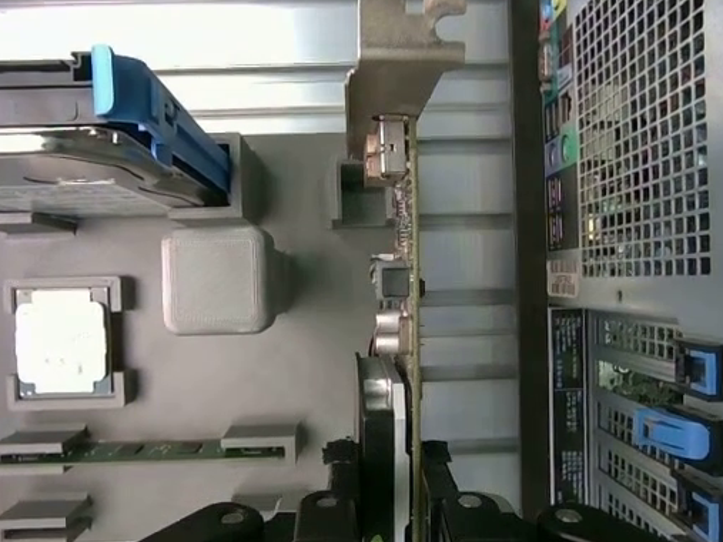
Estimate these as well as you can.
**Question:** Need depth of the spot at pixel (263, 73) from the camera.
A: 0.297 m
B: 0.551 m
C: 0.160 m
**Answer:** A

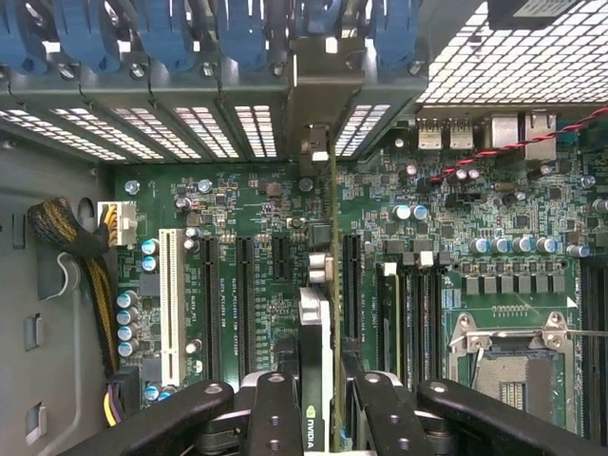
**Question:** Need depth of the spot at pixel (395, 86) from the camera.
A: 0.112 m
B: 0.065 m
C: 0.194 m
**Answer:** A

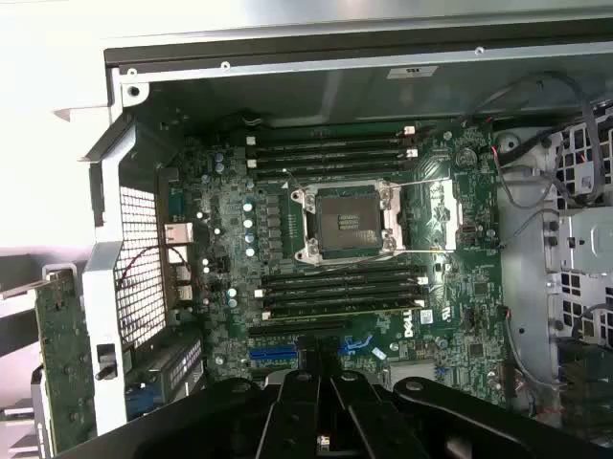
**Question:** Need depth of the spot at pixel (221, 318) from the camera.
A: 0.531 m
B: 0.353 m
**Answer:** B

